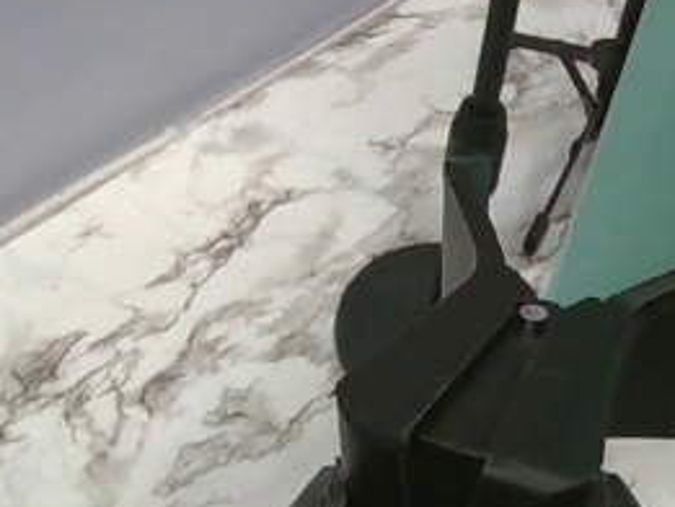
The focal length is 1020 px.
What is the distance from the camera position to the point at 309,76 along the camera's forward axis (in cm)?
66.8

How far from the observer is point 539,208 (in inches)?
23.50

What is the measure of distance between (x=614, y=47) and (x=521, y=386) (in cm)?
48.9

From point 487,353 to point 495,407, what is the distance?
0.035ft

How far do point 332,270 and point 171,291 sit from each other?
8.3 centimetres

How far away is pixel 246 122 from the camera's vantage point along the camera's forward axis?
0.635 metres

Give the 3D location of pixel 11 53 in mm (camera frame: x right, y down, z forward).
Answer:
(-152, -93, 531)

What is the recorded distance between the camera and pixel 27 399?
19.61 inches

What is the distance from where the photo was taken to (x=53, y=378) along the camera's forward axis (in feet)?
1.661

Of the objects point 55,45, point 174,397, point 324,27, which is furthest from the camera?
point 324,27

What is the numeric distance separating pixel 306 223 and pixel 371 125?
0.092m

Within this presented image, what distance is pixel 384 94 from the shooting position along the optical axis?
660 millimetres

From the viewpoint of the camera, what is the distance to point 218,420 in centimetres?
49.2

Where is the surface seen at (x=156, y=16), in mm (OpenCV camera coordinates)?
(-94, -125, 589)

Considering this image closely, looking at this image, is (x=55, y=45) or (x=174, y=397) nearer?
(x=174, y=397)

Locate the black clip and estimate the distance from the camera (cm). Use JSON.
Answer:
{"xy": [492, 425], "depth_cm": 12.1}

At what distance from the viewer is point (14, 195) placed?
1.890 feet

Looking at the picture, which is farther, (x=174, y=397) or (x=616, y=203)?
(x=174, y=397)
